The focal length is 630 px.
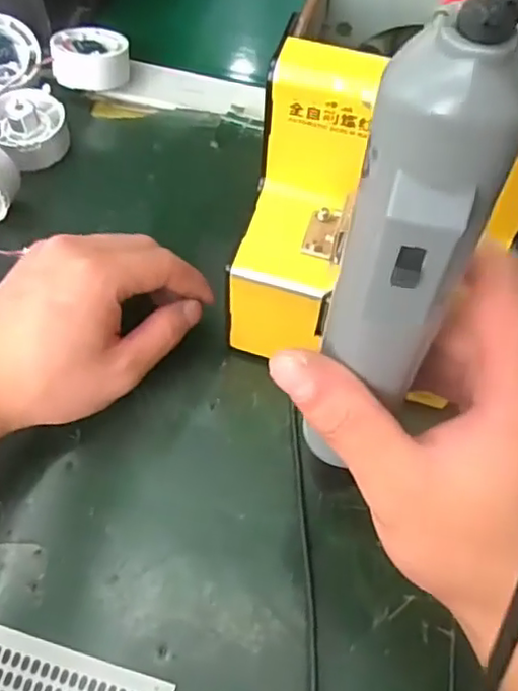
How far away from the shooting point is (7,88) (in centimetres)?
43.1

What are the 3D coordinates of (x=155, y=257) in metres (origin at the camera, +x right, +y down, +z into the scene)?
(-0.050, -0.042, 0.299)

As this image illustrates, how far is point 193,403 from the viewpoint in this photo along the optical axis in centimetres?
34.3

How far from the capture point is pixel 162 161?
0.436 metres

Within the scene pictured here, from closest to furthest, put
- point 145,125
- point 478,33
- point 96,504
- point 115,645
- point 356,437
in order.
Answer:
point 478,33, point 356,437, point 115,645, point 96,504, point 145,125

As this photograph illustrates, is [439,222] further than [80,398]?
No

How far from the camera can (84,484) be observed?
0.315 metres

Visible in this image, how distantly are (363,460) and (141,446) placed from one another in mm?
161

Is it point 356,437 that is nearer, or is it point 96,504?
point 356,437

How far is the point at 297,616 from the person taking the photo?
0.953ft

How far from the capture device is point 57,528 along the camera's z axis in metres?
0.302

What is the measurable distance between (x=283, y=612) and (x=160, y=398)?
12.6 centimetres

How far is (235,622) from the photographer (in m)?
0.289

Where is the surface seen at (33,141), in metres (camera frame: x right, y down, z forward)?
(-0.153, -0.138, 0.421)

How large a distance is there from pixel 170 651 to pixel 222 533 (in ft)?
0.189

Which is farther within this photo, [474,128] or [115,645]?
[115,645]

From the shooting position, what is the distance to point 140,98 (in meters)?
0.467

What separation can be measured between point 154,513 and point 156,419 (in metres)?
0.051

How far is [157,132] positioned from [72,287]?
21.5 centimetres

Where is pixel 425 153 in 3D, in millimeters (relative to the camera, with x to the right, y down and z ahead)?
(34, -40, 134)

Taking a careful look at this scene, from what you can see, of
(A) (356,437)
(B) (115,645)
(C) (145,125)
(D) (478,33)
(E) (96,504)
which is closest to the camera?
(D) (478,33)

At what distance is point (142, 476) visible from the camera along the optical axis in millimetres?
320

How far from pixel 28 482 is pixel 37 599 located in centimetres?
5.8
